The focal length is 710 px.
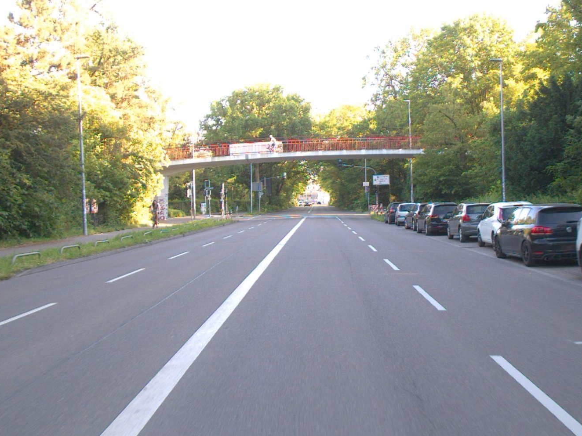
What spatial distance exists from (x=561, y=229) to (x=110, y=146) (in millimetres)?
35830

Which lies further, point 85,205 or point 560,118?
point 85,205

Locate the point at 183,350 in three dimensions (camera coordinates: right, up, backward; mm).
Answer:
(-1102, -1299, -7436)

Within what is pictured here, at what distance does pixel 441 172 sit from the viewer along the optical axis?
53.5m

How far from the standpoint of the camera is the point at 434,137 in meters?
53.7

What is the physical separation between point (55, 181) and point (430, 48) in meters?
53.9

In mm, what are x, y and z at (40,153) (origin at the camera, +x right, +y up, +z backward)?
(-10038, 2482, -29017)

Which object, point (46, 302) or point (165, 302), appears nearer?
point (165, 302)

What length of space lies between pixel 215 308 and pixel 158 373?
397 cm

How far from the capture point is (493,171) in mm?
42477

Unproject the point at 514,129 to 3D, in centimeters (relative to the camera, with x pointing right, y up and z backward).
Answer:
(1184, 445, -3692)

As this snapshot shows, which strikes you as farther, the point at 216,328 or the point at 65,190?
the point at 65,190

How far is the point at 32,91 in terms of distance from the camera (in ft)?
93.3

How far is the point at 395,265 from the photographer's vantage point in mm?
17152

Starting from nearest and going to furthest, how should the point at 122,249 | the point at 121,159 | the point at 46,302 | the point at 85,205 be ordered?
the point at 46,302, the point at 122,249, the point at 85,205, the point at 121,159

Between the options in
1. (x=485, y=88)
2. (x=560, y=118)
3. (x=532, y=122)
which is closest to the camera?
(x=560, y=118)

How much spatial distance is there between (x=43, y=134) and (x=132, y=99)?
85.1ft

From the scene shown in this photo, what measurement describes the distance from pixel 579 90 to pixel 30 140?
2565 cm

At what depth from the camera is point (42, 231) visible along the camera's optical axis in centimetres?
3170

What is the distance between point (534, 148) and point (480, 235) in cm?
1140

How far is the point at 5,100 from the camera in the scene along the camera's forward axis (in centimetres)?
2803

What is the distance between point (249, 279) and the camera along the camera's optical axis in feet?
46.0

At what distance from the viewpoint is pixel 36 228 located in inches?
1245
